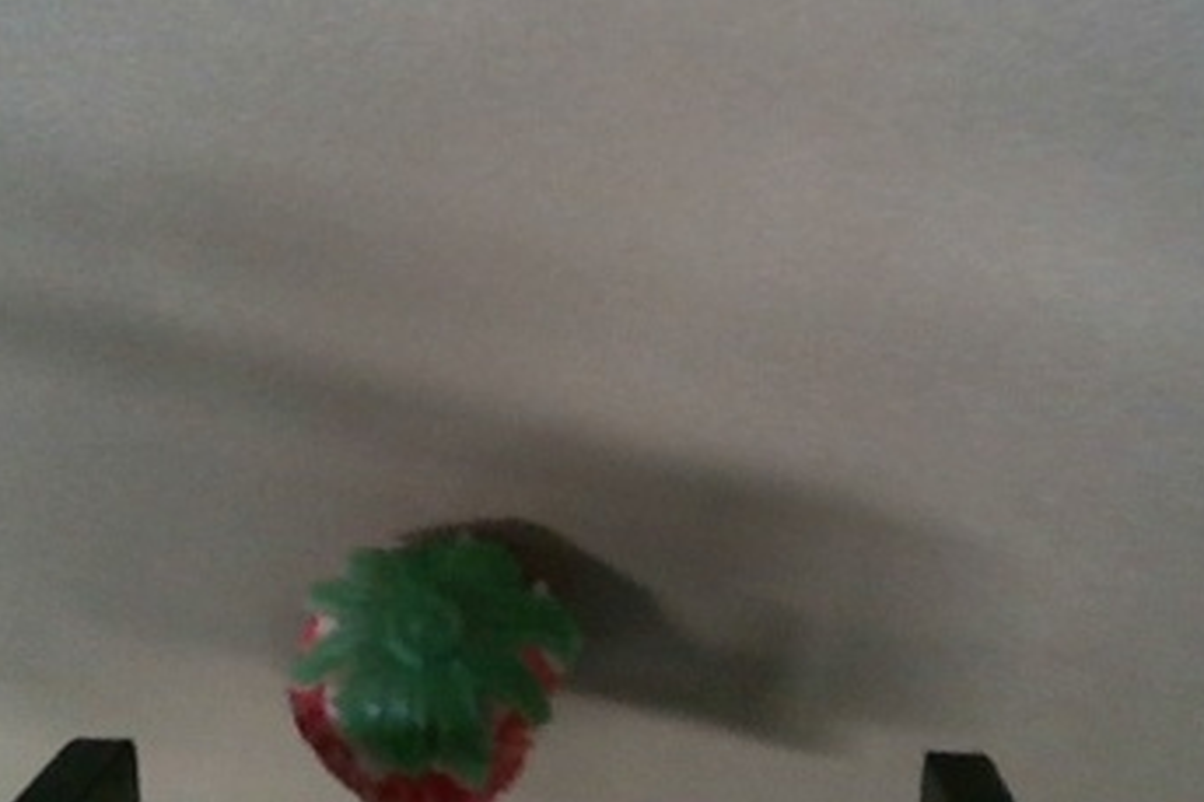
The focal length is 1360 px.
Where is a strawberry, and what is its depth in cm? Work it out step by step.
Location: (439, 653)
Edge pixels: (329, 770), (524, 574)
Apparent size = √((524 − 329)² + (770 − 574)²) = 276 px
True size ≈ 3.2 cm
Distance = focal length × true size ÷ apparent size = 1360 × 3.2 ÷ 276 = 15.8 cm
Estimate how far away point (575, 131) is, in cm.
14.0
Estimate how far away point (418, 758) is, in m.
0.155
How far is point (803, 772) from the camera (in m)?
0.171
